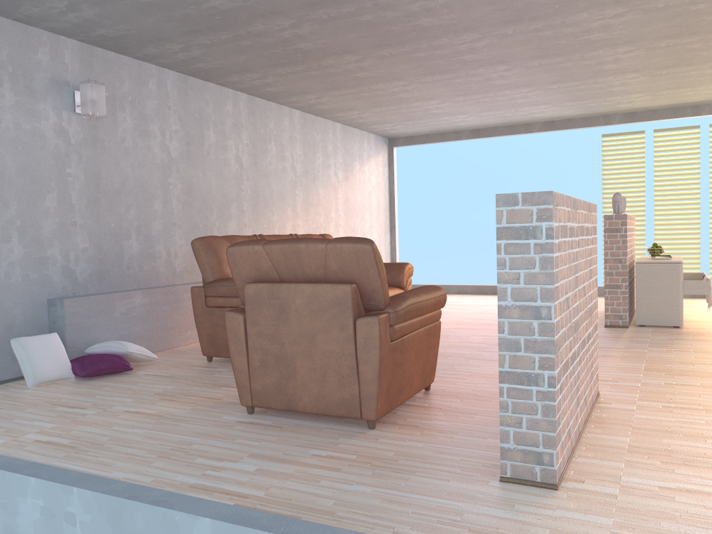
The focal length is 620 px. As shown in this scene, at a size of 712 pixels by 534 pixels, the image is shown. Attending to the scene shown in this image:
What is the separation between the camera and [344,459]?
8.37 ft

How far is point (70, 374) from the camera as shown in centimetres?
421

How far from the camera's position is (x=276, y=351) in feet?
10.1

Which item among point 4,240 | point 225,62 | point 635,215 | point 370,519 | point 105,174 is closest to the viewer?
point 370,519

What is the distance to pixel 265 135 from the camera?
6.86m

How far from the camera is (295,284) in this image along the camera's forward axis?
299 centimetres

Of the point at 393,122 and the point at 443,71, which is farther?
the point at 393,122

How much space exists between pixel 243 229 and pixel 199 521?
4.93m

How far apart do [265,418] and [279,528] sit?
1.53m

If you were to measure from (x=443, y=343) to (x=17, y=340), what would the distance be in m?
3.18

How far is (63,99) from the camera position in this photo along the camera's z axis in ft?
15.0

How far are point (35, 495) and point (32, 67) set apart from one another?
3384 mm

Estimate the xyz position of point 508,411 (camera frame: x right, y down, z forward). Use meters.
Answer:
(0.56, 0.53, 2.25)

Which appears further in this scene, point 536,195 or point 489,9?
point 489,9

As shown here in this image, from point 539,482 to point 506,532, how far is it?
1.26 feet

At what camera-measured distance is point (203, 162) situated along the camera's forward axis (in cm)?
595

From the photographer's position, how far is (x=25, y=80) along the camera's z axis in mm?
4314

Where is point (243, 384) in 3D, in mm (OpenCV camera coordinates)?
(-582, 608, 3198)

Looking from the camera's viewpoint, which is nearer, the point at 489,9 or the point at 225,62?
the point at 489,9

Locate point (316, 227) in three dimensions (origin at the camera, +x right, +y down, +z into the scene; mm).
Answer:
(-507, -507, 7826)

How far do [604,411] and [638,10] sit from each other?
9.70ft

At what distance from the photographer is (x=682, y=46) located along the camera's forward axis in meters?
5.31

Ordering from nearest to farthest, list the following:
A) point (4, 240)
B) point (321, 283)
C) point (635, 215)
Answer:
point (321, 283) → point (4, 240) → point (635, 215)
